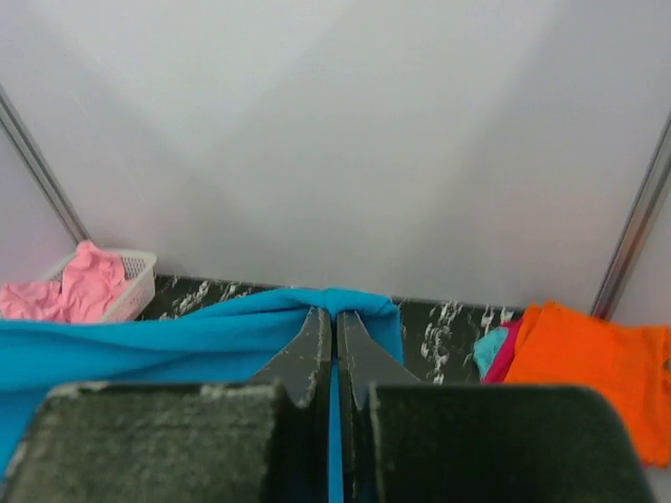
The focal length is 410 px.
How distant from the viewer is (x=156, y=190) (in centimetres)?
88.6

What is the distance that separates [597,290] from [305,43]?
0.695 m

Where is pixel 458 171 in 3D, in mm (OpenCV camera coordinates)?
(202, -144, 696)

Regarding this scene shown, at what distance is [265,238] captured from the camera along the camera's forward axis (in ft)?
2.964

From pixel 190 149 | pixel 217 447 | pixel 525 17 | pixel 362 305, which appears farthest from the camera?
pixel 190 149

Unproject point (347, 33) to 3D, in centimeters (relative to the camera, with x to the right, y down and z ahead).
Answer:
(1.1, -32.6, 59.6)

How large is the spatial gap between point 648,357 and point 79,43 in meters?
1.041

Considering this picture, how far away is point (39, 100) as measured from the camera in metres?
0.803

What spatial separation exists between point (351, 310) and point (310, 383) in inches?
2.27

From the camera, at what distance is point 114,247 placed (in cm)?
105.2

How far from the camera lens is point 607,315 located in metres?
0.780

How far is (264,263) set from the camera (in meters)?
0.958

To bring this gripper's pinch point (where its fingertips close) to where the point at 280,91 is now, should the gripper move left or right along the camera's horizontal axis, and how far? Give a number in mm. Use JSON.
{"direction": "left", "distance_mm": 97}

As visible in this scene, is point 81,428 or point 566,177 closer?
point 81,428

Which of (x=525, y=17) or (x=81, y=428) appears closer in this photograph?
(x=81, y=428)

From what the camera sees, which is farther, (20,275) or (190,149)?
(20,275)

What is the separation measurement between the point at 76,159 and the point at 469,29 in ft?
2.705

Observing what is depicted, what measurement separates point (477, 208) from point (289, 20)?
434mm

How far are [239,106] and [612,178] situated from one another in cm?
62.6

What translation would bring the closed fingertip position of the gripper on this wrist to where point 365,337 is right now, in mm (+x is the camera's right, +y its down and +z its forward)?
(8, 2, -43)

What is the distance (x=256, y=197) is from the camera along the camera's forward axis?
835mm

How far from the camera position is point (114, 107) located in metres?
0.773

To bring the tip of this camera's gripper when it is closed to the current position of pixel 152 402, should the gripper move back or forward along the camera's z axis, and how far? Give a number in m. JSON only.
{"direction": "back", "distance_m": 0.116}

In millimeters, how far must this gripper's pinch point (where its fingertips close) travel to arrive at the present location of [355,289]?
797

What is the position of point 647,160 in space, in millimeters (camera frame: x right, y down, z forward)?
(464, -144, 612)

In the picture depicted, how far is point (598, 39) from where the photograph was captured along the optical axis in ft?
1.737

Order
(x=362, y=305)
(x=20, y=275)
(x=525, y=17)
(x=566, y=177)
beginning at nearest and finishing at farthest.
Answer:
(x=362, y=305), (x=525, y=17), (x=566, y=177), (x=20, y=275)
